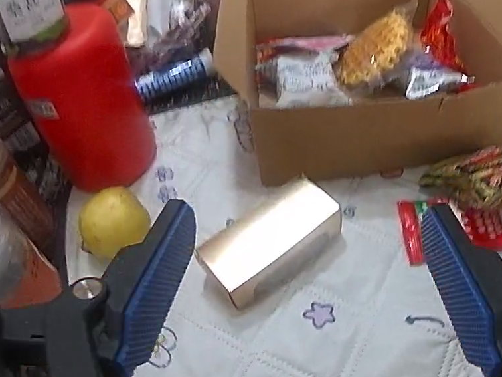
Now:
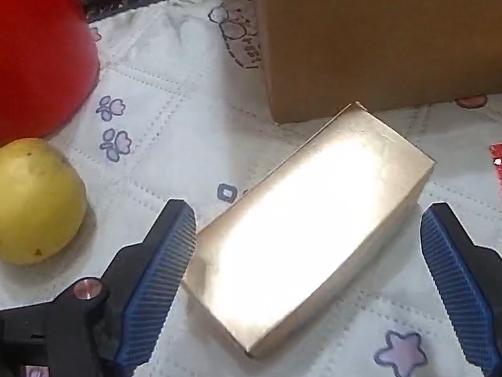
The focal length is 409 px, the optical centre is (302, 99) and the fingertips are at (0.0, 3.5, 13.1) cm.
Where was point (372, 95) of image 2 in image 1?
[321, 171]
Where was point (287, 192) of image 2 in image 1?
[258, 220]
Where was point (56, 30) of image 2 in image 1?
[131, 125]
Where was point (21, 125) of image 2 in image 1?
[111, 179]
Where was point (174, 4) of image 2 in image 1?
[205, 108]
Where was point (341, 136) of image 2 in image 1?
[292, 196]
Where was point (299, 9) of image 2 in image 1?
[267, 125]
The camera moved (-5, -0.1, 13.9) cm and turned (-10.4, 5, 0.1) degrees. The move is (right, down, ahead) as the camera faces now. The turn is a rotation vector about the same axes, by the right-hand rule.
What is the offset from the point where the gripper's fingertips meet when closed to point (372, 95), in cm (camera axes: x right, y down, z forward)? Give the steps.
Same point in image 1: (321, 171)
Lens distortion: small
With the camera's turn undone = (321, 171) rotated by (10.4, -5, -0.1) degrees = (285, 96)
Disparity in x = 285 - 372 = -87 px
Pixels from centre = 285 - 302 = -17 px
Depth = (focal length * move right - pixels from centre * move ahead) / disparity = (409 * (-5) - (-17) * 13.9) / (-87) = (-2045 - (-236.3)) / (-87) = -1808.7 / (-87) = 20.8 cm
Right of the camera = (x - centre x) * depth / focal length = (372 - 302) * 20.8 / 409 = 3.6 cm
Down from the camera = (y - centre y) * depth / focal length = (95 - 99) * 20.8 / 409 = -0.2 cm
Offset = (right, down, depth) - fingertips = (3.6, -0.2, 20.8) - (0.0, 3.5, 13.1) = (3.6, -3.7, 7.7) cm
Would the fingertips close on that exact spot? no
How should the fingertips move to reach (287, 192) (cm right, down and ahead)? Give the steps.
Same point in image 1: (258, 220)
Lens distortion: small
With the camera's turn undone = (258, 220) rotated by (10.4, -5, -0.1) degrees = (224, 144)
Disparity in x = 224 - 287 = -63 px
Pixels from centre = 224 - 302 = -78 px
Depth = (focal length * move right - pixels from centre * move ahead) / disparity = (409 * (-5) - (-78) * 13.9) / (-63) = (-2045 - (-1084.2)) / (-63) = -960.8 / (-63) = 15.3 cm
Right of the camera = (x - centre x) * depth / focal length = (287 - 302) * 15.3 / 409 = -0.6 cm
Down from the camera = (y - centre y) * depth / focal length = (192 - 99) * 15.3 / 409 = 3.5 cm
Offset = (right, down, depth) - fingertips = (-0.6, 3.5, 15.3) - (0.0, 3.5, 13.1) = (-0.6, 0.0, 2.2) cm
Would the fingertips close on that exact spot? no
